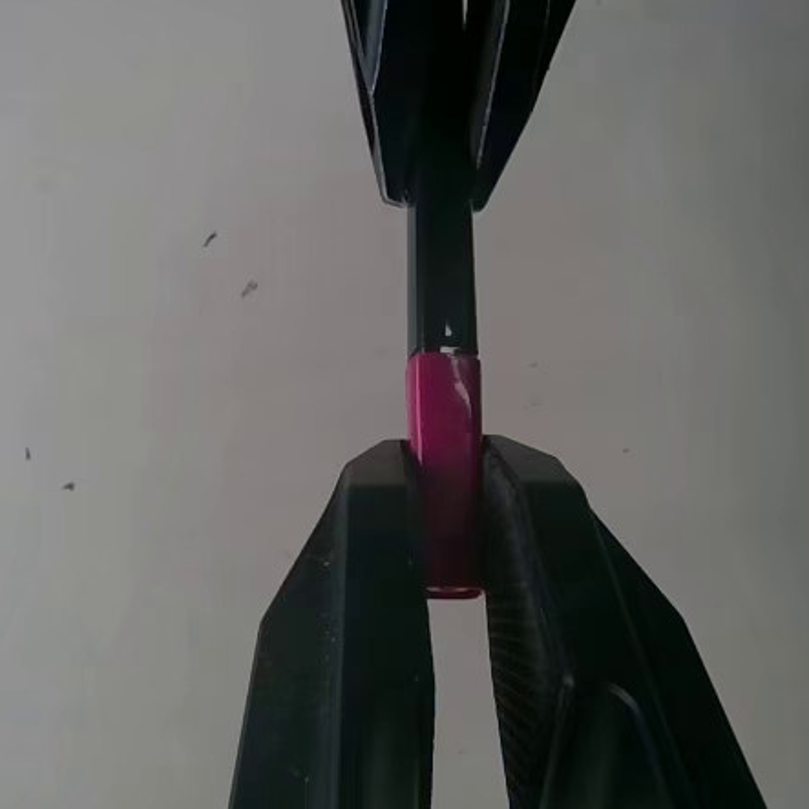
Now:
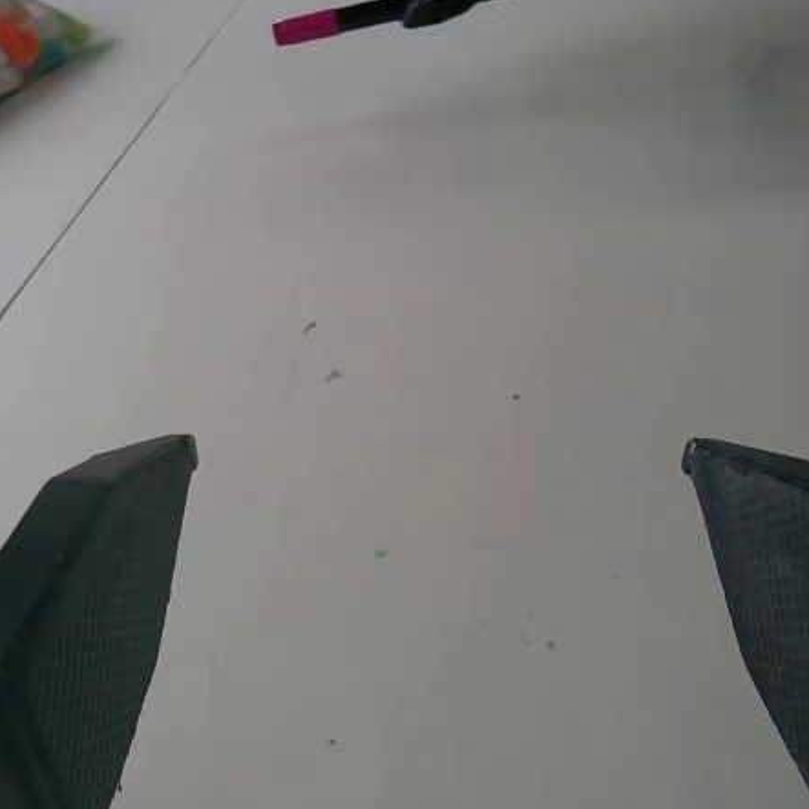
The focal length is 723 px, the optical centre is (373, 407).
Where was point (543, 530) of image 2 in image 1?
[524, 425]
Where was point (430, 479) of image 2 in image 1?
[382, 394]
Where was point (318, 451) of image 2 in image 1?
[247, 390]
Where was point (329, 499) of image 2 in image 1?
[271, 442]
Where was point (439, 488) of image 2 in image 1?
[394, 402]
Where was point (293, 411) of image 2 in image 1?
[208, 350]
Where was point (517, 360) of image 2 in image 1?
hidden
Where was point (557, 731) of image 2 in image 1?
hidden
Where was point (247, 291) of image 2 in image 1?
[126, 221]
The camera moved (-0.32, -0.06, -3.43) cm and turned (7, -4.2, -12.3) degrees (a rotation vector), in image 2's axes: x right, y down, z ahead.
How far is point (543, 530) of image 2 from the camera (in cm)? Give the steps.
Match in image 1: (524, 425)
Lens distortion: small
With the camera's turn undone = (524, 425) rotated by (-7, 4.2, 12.3) degrees = (565, 553)
Shift in y = 553 − 530 = 23 px
Pixels from centre = 553 − 407 = 146 px
Depth = (focal length × move down − pixels from centre × move ahead) / shift = (723 × (-0.06) − 146 × (-3.43)) / 23 = (-43.38 − (-500.78)) / 23 = 457.4 / 23 = 19.9 cm
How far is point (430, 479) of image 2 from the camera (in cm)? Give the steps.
Match in image 1: (382, 394)
Lens distortion: small
With the camera's turn undone = (382, 394) rotated by (-7, 4.2, 12.3) degrees = (428, 490)
Shift in y = 490 − 479 = 11 px
Pixels from centre = 490 − 407 = 83 px
Depth = (focal length × move down − pixels from centre × move ahead) / shift = (723 × (-0.06) − 83 × (-3.43)) / 11 = (-43.38 − (-284.69)) / 11 = 241.31 / 11 = 21.9 cm
